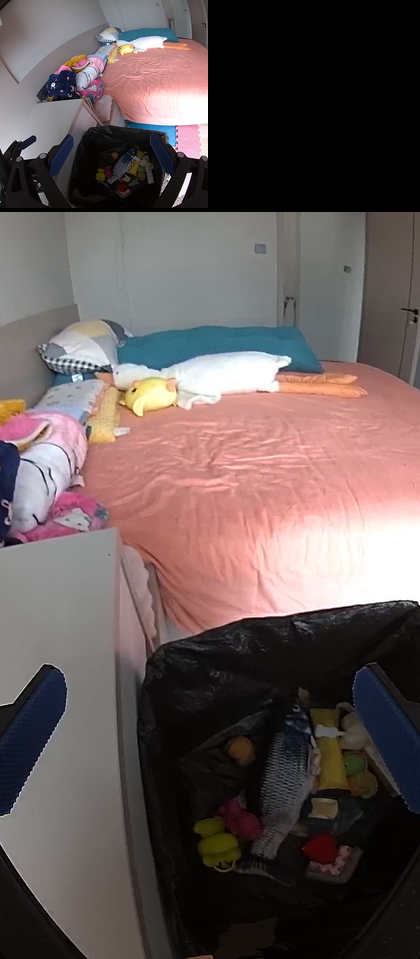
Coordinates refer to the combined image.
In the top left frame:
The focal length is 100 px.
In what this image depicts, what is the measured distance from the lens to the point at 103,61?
990 mm

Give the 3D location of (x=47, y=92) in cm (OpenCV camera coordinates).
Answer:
(-45.1, -9.3, 68.3)

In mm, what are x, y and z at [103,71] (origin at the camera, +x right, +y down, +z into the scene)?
(-8, -362, 1058)

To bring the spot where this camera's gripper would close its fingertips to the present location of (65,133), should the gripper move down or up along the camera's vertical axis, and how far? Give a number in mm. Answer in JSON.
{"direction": "down", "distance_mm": 66}

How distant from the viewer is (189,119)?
2.091ft

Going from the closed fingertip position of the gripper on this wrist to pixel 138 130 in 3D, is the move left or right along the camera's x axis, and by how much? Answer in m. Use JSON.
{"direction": "right", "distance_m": 0.107}

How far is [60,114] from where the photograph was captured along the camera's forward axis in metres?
0.410

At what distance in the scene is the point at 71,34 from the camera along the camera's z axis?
3.035 ft

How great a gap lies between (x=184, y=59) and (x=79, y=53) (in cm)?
125.9

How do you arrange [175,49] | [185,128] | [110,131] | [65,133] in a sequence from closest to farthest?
[65,133] < [110,131] < [185,128] < [175,49]

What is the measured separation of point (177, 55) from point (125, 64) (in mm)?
674

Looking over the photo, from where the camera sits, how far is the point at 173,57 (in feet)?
2.700

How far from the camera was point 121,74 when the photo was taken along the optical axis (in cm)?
90.8

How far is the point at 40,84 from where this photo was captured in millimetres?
670

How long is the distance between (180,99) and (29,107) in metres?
1.132

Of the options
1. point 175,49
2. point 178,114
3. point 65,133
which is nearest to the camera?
point 65,133

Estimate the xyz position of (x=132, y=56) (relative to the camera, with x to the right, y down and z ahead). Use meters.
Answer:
(0.350, -0.608, 1.095)

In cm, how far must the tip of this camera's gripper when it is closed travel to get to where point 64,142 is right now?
6.5

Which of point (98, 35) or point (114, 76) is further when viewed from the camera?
point (98, 35)

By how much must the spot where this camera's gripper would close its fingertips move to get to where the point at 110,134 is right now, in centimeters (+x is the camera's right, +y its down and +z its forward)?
(1.4, 8.7, 27.2)

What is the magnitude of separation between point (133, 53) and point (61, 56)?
0.889 metres

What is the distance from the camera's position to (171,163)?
2.20 inches

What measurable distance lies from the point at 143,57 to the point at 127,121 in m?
0.778

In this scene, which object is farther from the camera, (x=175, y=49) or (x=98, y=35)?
(x=98, y=35)

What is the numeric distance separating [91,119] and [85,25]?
1.486 meters

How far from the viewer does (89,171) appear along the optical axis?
39.1cm

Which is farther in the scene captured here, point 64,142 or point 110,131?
point 110,131
